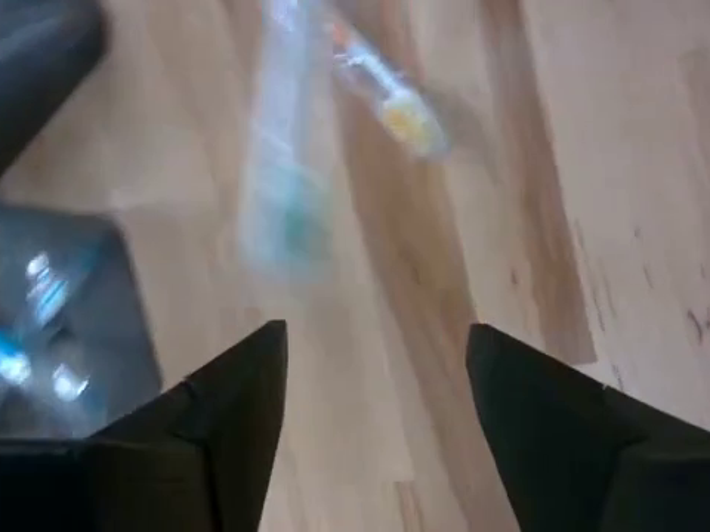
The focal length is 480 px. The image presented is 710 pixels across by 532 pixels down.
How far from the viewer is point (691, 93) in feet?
0.604

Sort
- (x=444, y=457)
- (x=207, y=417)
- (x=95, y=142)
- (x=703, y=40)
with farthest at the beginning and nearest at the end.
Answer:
(x=95, y=142), (x=444, y=457), (x=703, y=40), (x=207, y=417)

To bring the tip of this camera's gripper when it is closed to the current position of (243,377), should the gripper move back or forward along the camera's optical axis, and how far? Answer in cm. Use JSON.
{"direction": "back", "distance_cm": 3.3}

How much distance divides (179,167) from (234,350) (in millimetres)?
192

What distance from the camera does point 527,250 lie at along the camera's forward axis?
0.207 meters

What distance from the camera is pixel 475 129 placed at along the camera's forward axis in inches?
8.20

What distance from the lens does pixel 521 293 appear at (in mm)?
210

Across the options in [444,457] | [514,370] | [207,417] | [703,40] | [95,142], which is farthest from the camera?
[95,142]

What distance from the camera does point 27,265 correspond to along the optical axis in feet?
0.665

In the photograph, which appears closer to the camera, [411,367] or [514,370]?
[514,370]

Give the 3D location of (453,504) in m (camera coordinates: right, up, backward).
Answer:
(0.047, -0.114, -0.228)

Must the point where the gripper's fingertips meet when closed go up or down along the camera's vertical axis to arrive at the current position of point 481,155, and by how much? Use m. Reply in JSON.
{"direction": "up", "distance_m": 0.068}

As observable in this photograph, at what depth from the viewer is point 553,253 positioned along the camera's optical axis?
0.669ft

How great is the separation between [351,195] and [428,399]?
10.3 centimetres

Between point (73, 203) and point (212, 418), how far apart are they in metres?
0.269

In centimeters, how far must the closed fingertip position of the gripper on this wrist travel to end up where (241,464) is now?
4.5

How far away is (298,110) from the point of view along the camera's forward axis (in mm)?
231

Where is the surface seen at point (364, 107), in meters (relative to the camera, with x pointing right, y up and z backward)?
(0.004, 0.073, -0.221)

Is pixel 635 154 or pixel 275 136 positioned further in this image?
pixel 275 136

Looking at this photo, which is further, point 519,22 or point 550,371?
point 519,22

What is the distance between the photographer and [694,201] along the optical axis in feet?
0.615

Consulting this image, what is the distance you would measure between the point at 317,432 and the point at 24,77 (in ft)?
0.794

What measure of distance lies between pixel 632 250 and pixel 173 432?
0.193m

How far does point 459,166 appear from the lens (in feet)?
0.695

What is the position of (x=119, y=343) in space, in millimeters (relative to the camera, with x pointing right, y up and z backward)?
(-126, -41, -249)

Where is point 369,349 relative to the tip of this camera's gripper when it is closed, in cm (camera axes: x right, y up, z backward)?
(0.1, -2.0, -12.3)

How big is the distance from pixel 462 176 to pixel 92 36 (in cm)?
21.2
